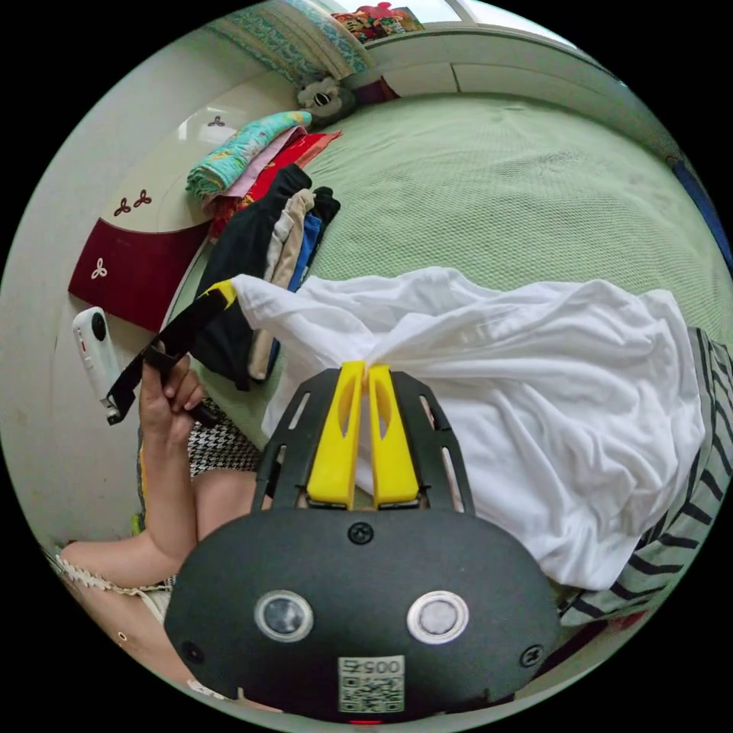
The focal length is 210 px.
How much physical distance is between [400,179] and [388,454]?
1.587ft

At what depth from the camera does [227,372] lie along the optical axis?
1.063 feet

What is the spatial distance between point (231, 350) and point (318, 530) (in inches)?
13.56

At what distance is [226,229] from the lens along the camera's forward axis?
0.351 metres

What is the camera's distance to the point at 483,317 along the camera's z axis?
175 mm

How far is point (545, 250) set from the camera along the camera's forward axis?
0.188 metres

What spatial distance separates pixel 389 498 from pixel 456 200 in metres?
0.386

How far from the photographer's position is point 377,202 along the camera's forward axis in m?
0.324

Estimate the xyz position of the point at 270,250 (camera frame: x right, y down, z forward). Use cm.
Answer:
(-15.7, -19.0, 28.9)

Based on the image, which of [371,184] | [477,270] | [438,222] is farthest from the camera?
[371,184]

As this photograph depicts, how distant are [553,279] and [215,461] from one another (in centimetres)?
108.6

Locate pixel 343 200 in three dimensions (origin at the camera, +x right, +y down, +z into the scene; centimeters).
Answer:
(-5.4, -36.1, 36.9)

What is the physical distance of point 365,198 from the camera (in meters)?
0.342

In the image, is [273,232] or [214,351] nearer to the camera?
[273,232]

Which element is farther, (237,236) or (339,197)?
(339,197)

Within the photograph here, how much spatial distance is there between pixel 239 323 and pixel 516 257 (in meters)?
0.405

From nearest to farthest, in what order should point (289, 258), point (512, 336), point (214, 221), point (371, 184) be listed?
1. point (512, 336)
2. point (289, 258)
3. point (371, 184)
4. point (214, 221)

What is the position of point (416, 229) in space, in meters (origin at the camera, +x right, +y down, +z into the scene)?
(0.070, -0.210, 0.274)

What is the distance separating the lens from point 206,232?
2.212 feet

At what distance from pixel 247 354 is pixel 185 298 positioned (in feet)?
2.252

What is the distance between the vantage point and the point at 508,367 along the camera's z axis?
0.564 ft

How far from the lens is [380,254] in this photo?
0.291 metres

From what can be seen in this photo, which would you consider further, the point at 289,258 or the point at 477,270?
the point at 289,258
